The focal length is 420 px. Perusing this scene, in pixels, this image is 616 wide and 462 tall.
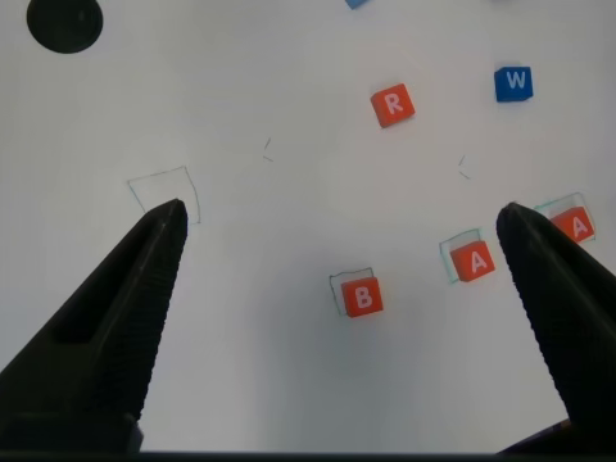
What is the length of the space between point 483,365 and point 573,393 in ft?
1.090

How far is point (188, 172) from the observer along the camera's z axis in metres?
0.352

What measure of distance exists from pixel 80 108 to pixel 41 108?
0.097 feet

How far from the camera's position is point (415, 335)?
37.9 centimetres

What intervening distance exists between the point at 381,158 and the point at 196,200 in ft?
0.558

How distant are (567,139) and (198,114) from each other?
14.29 inches

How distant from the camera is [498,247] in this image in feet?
1.302

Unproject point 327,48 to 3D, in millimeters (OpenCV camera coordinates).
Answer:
(18, -167, 378)

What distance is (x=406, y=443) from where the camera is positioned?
1.219 feet

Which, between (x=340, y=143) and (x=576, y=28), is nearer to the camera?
(x=340, y=143)

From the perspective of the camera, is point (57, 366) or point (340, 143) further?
point (340, 143)

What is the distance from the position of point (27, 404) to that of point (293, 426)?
12.78 inches

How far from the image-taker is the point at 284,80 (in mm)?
370

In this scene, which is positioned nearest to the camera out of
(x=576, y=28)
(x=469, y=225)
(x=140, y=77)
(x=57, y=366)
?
(x=57, y=366)

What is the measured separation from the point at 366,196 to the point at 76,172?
24.7cm

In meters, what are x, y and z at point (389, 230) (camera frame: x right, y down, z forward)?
(0.075, -0.001, 0.380)

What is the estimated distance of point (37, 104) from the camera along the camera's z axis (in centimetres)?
33.4

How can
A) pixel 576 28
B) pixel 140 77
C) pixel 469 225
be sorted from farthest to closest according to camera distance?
pixel 576 28 > pixel 469 225 > pixel 140 77

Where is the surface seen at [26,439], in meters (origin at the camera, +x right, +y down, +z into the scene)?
(-0.042, 0.031, 0.061)

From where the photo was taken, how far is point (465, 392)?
384 millimetres

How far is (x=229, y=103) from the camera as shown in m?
0.360

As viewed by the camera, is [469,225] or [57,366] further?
[469,225]

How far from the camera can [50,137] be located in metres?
0.335
